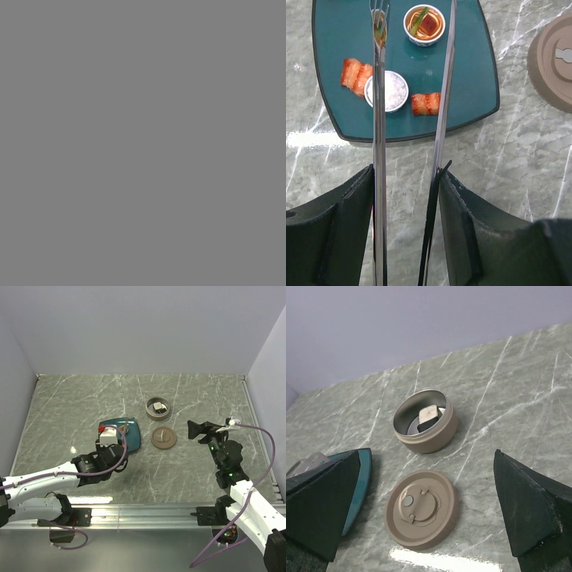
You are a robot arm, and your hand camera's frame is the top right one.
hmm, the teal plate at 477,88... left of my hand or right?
right
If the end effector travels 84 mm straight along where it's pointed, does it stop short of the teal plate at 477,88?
Yes
